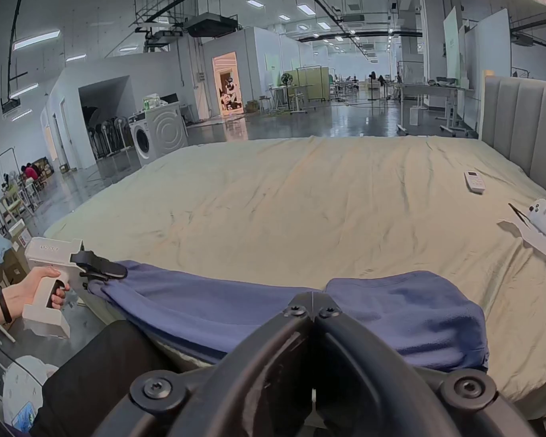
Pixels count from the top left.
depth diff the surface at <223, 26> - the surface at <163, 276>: 5.1 m
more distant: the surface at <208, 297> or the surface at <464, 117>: the surface at <464, 117>
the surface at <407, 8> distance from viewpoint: 4.0 m
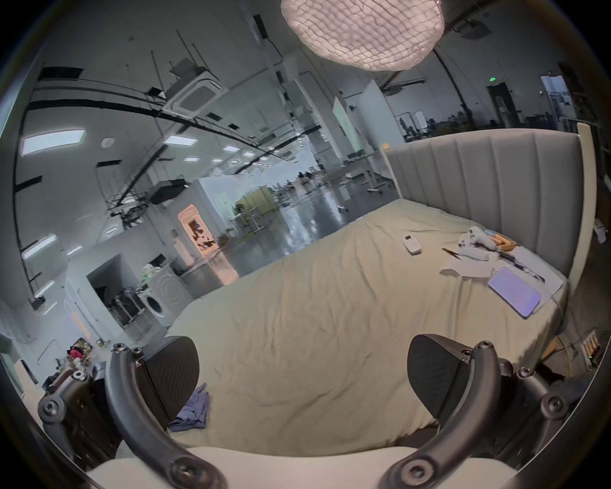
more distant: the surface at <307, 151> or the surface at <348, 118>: the surface at <307, 151>
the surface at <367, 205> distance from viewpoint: 3.0 m
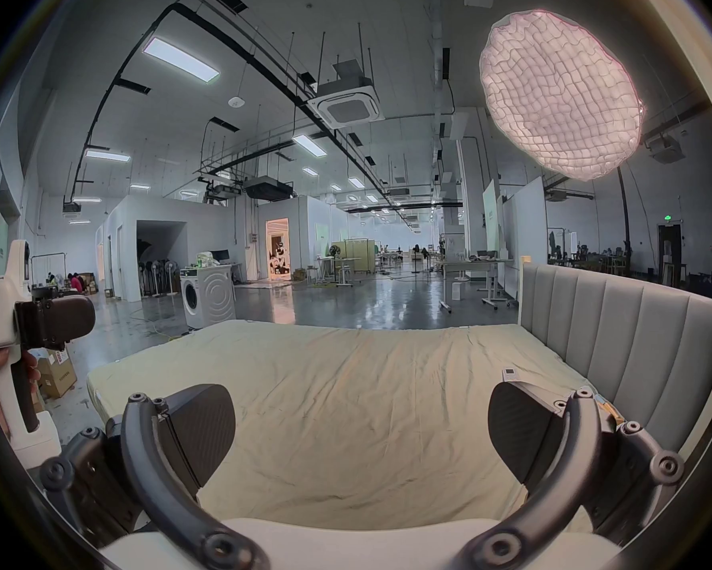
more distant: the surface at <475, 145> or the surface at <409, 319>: the surface at <475, 145>
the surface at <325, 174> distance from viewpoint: 7.9 m
